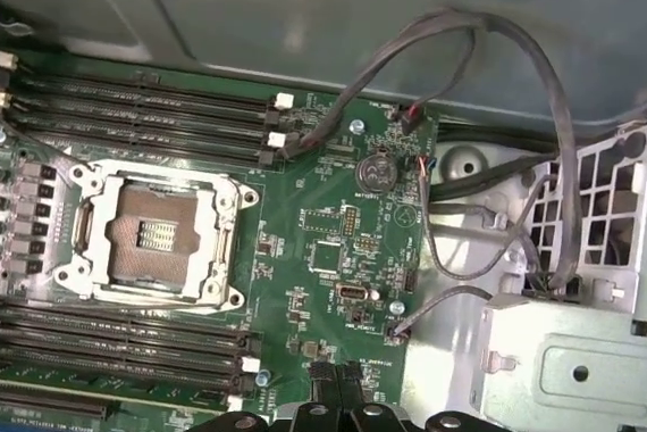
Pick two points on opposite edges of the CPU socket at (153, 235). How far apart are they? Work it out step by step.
Actual size: about 8.4 cm
Edge pixels: (75, 225), (231, 246)
Apparent size = sqrt((231 - 75)^2 + (246 - 225)^2) = 157 px
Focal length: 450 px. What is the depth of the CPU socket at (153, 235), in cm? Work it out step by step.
Distance from the camera = focal length * actual size / apparent size = 450 * 8.4 / 157 = 24.1 cm
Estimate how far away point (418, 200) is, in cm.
24.7
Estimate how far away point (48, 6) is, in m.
0.20
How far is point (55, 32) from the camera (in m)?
0.23
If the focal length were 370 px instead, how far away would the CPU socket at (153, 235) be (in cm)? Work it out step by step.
Distance from the camera = focal length * actual size / apparent size = 370 * 8.4 / 157 = 19.8 cm
